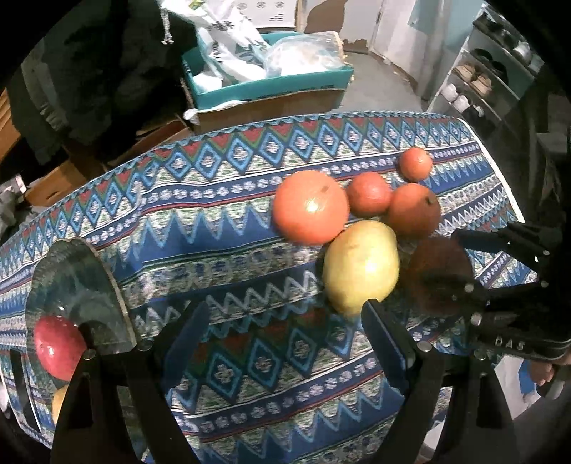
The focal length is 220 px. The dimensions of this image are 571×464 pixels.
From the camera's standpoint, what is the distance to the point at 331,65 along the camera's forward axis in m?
0.364

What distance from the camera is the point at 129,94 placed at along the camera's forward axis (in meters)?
0.338

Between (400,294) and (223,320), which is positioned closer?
(223,320)

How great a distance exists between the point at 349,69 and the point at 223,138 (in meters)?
0.371

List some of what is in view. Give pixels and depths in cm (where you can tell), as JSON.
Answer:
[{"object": "teal box", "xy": [271, 86], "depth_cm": 34.0}, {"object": "yellow-green apple", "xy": [360, 266], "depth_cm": 14.5}, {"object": "yellowish fruit", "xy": [59, 403]}, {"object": "clear glass bowl", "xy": [71, 271]}, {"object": "bright red apple", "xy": [59, 352]}]

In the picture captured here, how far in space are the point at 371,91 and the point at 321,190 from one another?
1.189 m

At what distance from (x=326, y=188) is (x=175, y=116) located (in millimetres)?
636

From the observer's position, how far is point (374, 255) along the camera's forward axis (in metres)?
0.144

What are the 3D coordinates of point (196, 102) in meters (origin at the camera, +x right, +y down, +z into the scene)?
(-0.162, -0.256, 0.323)

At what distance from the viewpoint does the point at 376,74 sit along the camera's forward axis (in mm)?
1044

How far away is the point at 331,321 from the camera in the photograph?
185 mm

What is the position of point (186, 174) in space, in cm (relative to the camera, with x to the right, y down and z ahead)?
(-10.1, -6.9, 20.3)

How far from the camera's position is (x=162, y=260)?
16.6cm

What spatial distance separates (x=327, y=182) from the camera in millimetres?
172

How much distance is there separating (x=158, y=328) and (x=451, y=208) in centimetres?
37.6

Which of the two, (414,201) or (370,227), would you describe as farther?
(414,201)

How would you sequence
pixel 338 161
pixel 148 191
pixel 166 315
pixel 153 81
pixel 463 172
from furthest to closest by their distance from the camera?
1. pixel 153 81
2. pixel 463 172
3. pixel 338 161
4. pixel 148 191
5. pixel 166 315

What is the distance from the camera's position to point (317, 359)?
169mm
